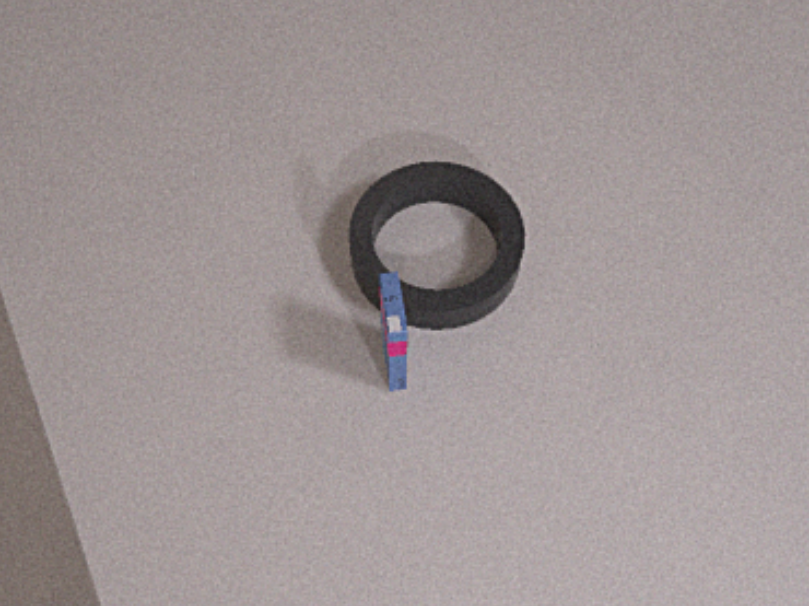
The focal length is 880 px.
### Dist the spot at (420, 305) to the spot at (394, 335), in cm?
6.6 centimeters

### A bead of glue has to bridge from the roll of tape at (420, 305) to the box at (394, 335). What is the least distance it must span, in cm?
0.8 centimeters

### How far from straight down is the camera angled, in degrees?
28°

